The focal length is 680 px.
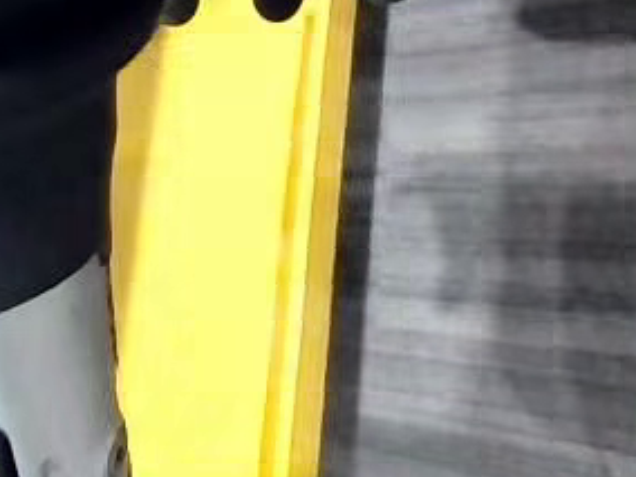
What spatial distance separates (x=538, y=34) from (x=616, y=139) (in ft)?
0.356

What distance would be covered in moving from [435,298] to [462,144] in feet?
0.448

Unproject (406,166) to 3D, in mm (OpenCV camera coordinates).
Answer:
(79, -67, 646)

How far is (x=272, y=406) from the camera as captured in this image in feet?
1.452

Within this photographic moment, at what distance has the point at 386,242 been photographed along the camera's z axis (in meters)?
0.648

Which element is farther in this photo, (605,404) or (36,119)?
(605,404)

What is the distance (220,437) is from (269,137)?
0.199 meters

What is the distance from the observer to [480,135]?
2.048ft

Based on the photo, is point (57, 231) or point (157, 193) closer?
point (57, 231)

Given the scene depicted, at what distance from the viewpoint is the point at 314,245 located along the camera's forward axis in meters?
0.478

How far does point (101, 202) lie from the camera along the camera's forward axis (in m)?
0.063

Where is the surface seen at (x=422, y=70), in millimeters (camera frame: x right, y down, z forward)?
(95, -157, 649)

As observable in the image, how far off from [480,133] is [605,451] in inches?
10.21

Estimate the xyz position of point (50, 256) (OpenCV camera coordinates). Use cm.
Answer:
(-2.4, 0.2, 5.9)

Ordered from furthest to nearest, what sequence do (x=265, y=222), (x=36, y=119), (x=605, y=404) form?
(x=605, y=404) > (x=265, y=222) > (x=36, y=119)

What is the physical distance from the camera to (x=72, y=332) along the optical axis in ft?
0.210

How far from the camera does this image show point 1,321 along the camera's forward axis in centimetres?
5.8

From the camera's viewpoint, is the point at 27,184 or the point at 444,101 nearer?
the point at 27,184

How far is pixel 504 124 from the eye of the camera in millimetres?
617

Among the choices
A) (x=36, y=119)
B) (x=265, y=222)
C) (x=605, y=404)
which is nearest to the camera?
(x=36, y=119)

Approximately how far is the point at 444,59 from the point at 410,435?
1.085 ft

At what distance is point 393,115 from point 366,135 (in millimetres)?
31

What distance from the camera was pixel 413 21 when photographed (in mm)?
656
